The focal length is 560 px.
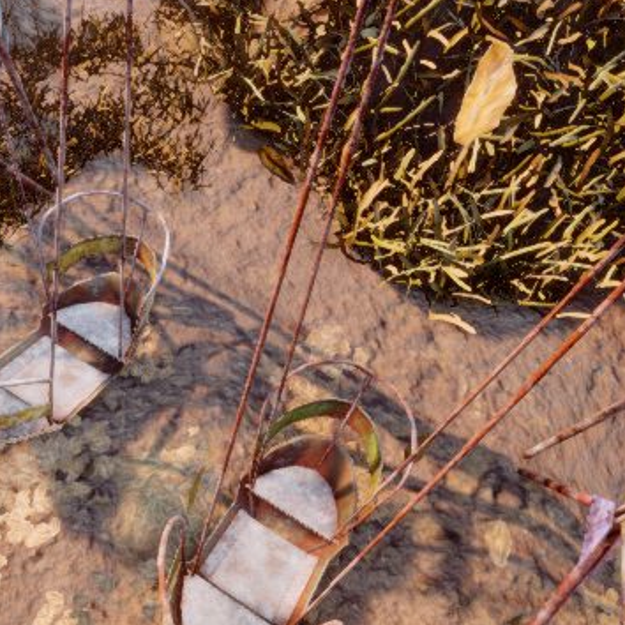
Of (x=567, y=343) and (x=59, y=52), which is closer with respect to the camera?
(x=567, y=343)

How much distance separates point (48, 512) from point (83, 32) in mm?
7179

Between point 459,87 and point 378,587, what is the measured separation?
675 cm

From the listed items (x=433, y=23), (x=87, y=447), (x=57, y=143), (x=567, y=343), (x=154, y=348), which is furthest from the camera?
(x=433, y=23)

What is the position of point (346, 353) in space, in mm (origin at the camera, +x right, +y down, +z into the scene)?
(368, 474, 6226)

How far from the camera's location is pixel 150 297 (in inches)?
198

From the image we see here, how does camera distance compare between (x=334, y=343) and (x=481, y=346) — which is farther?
(x=481, y=346)

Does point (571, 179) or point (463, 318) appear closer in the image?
point (463, 318)

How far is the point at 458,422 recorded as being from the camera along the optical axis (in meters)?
6.06

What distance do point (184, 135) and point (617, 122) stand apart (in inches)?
219

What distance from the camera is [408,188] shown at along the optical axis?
7.28 meters

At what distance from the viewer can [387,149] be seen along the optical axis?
7460mm

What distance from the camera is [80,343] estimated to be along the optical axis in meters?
5.51

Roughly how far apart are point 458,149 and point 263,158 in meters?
5.08

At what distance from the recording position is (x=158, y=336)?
6017 mm

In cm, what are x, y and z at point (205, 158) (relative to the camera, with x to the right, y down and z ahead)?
(-146, -206, 773)

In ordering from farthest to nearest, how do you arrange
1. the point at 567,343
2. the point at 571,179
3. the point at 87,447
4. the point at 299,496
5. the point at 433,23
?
the point at 433,23 > the point at 571,179 > the point at 87,447 > the point at 299,496 > the point at 567,343

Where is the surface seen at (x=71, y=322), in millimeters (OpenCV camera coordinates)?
(-2326, 106, 5357)

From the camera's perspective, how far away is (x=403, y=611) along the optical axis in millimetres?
4690

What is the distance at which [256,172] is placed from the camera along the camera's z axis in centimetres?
778

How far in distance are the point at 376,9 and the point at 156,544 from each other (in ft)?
23.4

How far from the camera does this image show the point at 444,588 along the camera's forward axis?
4.86 meters

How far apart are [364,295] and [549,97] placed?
11.0ft
